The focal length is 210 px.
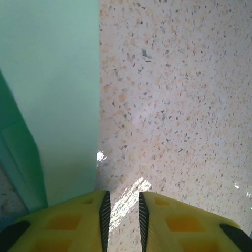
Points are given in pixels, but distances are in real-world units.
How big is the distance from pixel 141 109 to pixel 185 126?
0.046 metres

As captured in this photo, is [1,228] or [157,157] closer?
[1,228]

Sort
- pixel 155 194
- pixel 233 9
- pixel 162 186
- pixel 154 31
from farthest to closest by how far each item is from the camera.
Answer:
pixel 233 9
pixel 162 186
pixel 154 31
pixel 155 194

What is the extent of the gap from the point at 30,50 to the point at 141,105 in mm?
60

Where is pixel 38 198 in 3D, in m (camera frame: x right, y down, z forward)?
(-0.032, 0.027, 0.074)

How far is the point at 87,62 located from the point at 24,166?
46 mm

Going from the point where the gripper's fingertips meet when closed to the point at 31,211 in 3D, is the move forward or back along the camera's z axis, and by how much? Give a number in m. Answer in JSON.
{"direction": "back", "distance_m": 0.019}

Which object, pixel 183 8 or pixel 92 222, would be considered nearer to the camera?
pixel 92 222

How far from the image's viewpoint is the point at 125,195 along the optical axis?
0.107 metres

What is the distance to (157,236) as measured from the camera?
5.9cm

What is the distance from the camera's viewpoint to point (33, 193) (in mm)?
73

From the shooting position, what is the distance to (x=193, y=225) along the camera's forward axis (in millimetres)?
68

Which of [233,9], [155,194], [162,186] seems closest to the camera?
[155,194]

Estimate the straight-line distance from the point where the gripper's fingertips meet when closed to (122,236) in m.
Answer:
0.029

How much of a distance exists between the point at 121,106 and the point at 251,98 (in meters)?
0.192

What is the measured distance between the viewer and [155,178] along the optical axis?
123mm

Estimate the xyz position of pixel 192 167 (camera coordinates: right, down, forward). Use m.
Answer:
(0.049, 0.031, 0.152)

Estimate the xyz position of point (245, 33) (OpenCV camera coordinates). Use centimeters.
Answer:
(11.5, -8.8, 19.7)

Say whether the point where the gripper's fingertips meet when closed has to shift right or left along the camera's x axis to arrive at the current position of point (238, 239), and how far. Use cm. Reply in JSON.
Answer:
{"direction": "right", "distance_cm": 3.1}

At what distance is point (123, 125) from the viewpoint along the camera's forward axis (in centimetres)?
10.1

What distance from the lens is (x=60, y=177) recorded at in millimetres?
79

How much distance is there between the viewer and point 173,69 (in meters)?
0.124

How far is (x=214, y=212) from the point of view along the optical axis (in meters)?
0.191

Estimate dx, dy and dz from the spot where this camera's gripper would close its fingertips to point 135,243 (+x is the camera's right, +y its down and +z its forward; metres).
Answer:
(0.007, 0.033, 0.024)

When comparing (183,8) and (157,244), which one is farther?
(183,8)

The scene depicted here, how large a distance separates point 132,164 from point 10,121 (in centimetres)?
6.3

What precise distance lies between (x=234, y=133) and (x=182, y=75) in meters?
0.109
